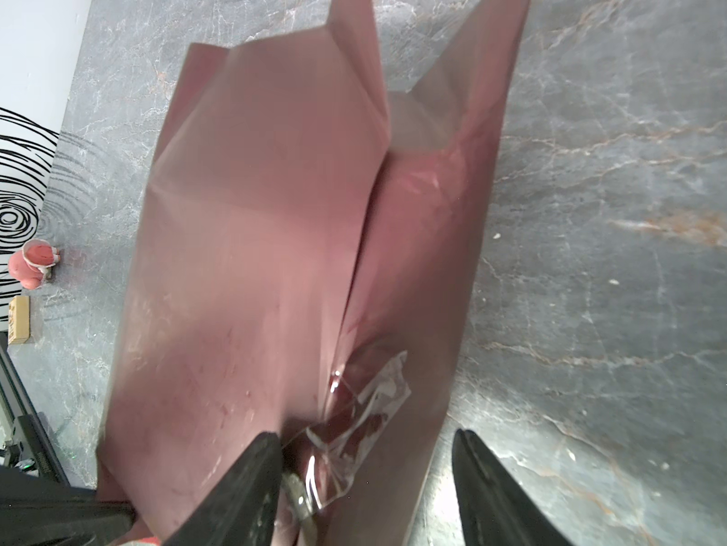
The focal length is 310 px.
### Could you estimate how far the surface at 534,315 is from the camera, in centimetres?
13 centimetres.

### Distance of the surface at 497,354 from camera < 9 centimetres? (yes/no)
no

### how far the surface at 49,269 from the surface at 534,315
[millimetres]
My estimate is 564 millimetres.

